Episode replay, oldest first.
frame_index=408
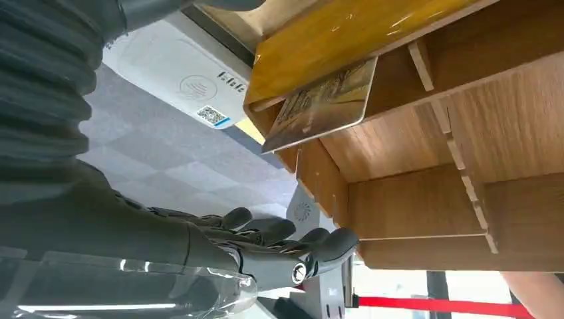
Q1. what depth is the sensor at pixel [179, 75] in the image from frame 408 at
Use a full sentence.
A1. The photo places the sensor at pixel [179, 75] in the image from frame 408 at a depth of 214 mm.

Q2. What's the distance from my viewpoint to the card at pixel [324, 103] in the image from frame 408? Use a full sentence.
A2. The distance between the lens and the card at pixel [324, 103] in the image from frame 408 is 132 mm.

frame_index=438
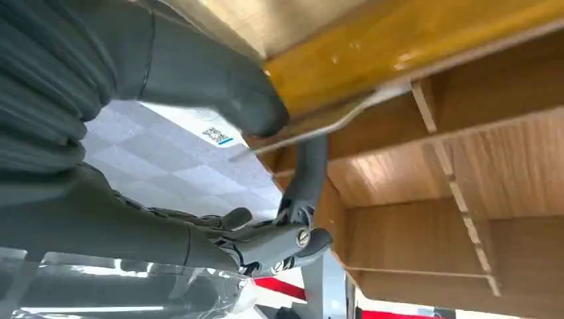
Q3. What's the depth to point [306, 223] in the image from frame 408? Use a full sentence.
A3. In camera coordinates, point [306, 223] in the image from frame 408 has a depth of 1311 mm.

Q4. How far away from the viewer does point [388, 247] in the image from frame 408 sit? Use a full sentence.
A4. As far as I can tell, point [388, 247] in the image from frame 408 is 238 mm from the camera.

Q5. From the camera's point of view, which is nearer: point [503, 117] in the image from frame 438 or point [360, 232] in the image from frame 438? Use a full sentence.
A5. Of point [503, 117] in the image from frame 438 and point [360, 232] in the image from frame 438, nearest the camera position is point [503, 117] in the image from frame 438.

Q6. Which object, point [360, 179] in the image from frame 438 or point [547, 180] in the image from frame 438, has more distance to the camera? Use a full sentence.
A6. Seen from the camera, of point [360, 179] in the image from frame 438 and point [547, 180] in the image from frame 438 the further one is point [360, 179] in the image from frame 438.

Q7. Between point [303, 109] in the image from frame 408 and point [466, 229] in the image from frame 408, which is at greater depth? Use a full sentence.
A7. Out of point [303, 109] in the image from frame 408 and point [466, 229] in the image from frame 408, the one further from the camera is point [466, 229] in the image from frame 408.

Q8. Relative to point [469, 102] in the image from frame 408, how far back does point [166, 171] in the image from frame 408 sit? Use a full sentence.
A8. The depth offset of point [166, 171] in the image from frame 408 relative to point [469, 102] in the image from frame 408 is 2335 mm.

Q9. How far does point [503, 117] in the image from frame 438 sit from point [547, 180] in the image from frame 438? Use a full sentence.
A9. A straight line from point [547, 180] in the image from frame 438 to point [503, 117] in the image from frame 438 would be 92 mm long.

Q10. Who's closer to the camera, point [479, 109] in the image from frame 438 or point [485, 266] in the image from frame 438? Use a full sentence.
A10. Out of point [479, 109] in the image from frame 438 and point [485, 266] in the image from frame 438, closest to the camera is point [479, 109] in the image from frame 438.

